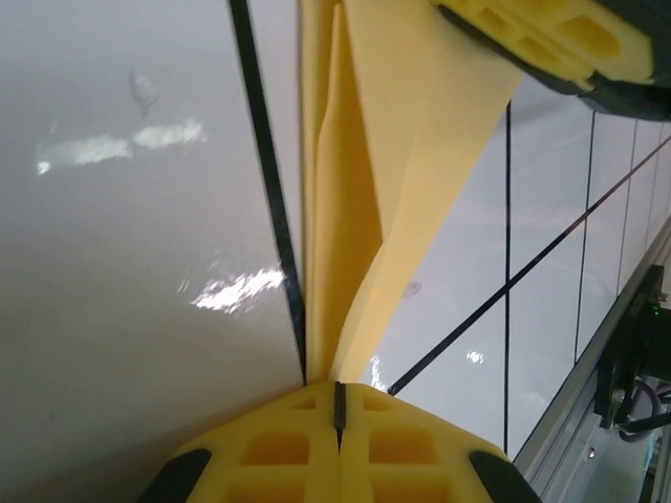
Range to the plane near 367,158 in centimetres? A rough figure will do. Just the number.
9

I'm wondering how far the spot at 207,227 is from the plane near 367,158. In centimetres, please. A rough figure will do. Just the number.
4

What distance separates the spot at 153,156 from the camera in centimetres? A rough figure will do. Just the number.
6

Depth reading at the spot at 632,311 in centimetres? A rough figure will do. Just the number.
36

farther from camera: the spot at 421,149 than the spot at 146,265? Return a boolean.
True

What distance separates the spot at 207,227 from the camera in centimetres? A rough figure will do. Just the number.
7

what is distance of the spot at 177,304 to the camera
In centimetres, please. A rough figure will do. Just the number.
7

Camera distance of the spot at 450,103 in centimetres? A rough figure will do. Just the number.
11

